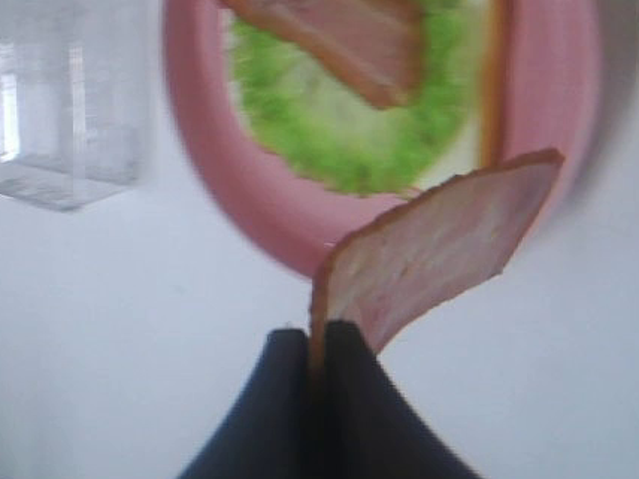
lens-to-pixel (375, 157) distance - 31.4cm.
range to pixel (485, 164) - 29.6cm.
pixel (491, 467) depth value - 34.8cm.
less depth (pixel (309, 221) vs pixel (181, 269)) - Pixel (309, 221).
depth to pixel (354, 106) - 31.3cm.
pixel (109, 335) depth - 46.9cm.
